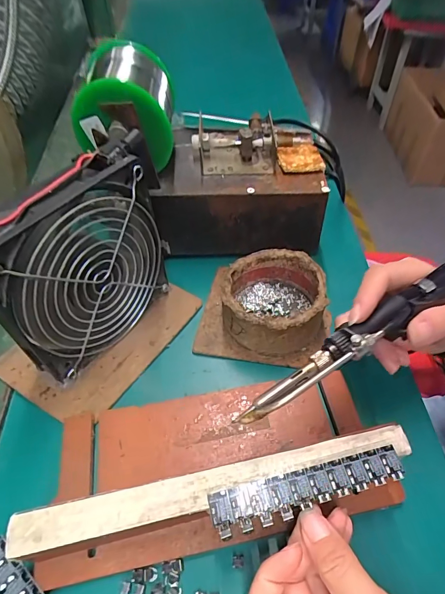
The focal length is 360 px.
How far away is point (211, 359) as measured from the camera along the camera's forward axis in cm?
28.8

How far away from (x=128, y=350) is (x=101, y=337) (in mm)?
24

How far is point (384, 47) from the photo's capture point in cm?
204.1

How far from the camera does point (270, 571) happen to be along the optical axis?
0.518 ft

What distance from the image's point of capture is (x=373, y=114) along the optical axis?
2449 mm

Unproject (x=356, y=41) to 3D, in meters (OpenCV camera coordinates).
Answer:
(0.805, -1.465, 2.315)

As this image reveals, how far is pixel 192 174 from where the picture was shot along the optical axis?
345 mm

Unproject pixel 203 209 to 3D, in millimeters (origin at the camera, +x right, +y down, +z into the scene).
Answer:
(-14, -70, 328)

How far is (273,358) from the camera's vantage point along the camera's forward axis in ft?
0.922

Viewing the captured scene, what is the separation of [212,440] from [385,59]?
2456 mm

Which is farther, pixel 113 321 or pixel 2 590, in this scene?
pixel 113 321

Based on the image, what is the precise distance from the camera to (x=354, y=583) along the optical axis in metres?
0.133

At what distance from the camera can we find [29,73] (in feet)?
1.683

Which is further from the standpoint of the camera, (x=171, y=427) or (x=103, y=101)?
(x=103, y=101)

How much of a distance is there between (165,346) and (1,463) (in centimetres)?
13.4

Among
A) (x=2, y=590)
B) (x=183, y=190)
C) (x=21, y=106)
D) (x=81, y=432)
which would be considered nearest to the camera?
(x=2, y=590)

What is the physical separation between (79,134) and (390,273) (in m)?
0.245

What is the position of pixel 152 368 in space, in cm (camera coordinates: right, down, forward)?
(-5.3, 5.8, 28.2)

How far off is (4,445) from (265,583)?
7.63 inches

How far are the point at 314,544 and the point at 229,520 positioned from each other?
0.044m

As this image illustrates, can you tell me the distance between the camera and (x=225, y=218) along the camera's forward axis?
334 millimetres

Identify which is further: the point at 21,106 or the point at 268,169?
the point at 21,106

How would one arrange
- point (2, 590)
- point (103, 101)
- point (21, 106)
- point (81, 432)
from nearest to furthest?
point (2, 590) < point (81, 432) < point (103, 101) < point (21, 106)
